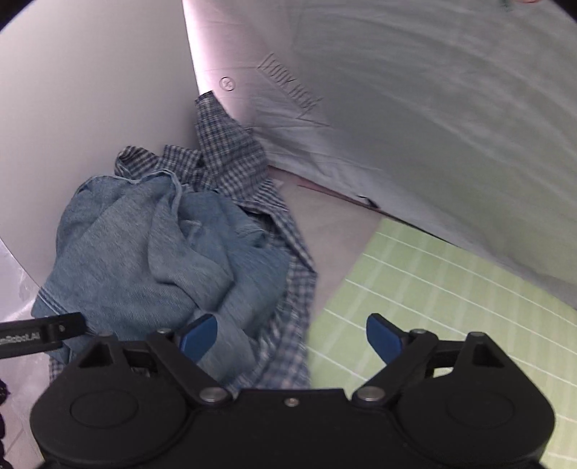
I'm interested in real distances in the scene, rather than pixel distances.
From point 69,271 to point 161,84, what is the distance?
300 mm

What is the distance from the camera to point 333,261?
33.3 centimetres

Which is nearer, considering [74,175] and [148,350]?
[148,350]

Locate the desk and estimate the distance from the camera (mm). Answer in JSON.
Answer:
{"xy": [324, 231], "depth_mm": 371}

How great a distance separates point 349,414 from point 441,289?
289mm

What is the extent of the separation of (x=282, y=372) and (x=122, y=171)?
33.2cm

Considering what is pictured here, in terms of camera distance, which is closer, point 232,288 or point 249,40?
point 232,288

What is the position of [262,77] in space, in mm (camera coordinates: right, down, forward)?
(-49, -266, 352)

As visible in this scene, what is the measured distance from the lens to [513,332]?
0.230 m

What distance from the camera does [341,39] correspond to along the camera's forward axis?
0.224 meters

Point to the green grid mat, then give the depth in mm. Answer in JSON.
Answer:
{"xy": [450, 288], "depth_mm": 285}

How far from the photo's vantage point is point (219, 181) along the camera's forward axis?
36.7 centimetres

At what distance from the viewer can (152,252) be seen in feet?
0.748

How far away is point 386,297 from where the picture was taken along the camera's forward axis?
0.946ft

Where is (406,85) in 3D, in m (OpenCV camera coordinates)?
(0.113, -0.167, 0.220)

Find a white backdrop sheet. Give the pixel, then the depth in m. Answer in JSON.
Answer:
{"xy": [432, 108], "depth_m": 0.218}

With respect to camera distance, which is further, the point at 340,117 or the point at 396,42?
the point at 340,117

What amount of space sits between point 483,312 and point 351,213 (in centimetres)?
23.5

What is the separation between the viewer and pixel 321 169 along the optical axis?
16.41 inches

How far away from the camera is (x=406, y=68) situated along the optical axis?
203mm
